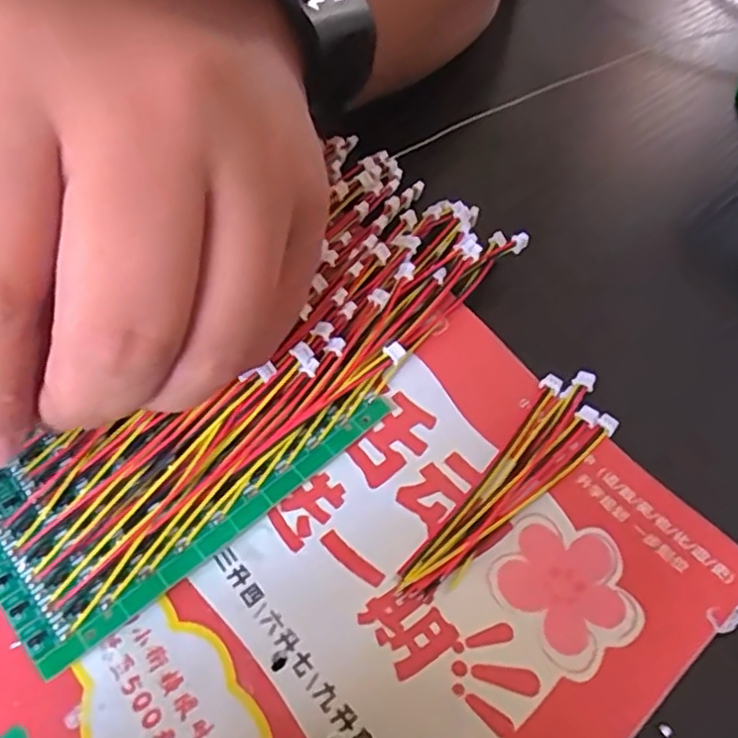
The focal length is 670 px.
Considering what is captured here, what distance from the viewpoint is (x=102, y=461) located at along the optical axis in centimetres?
16.9

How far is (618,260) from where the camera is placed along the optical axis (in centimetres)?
44.1

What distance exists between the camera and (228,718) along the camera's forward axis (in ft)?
0.464

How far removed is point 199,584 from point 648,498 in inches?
4.45

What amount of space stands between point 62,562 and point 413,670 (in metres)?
0.084

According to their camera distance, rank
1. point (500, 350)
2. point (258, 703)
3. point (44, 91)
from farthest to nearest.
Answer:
point (500, 350) > point (258, 703) > point (44, 91)

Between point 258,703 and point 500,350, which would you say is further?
point 500,350

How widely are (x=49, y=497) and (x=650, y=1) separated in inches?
14.49

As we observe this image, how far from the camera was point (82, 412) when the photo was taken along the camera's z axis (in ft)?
0.444

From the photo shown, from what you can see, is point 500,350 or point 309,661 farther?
point 500,350

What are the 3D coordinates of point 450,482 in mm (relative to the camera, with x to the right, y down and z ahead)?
(21, 29, 172)

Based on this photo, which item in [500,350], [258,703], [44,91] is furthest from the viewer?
[500,350]

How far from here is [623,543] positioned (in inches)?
6.47

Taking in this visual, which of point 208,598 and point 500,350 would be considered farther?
point 500,350

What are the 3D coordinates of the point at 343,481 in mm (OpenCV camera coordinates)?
(-7, 29, 173)

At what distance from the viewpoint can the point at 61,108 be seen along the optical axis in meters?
0.114

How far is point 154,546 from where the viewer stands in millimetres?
157

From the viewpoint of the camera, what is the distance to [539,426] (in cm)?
18.2

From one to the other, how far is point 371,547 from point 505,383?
6.1cm

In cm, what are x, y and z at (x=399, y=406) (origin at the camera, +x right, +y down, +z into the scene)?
(0.8, 1.0, 18.2)

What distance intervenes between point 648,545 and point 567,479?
0.024 meters

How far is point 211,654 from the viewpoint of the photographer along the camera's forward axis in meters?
0.149

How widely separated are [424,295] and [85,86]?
10.6 cm
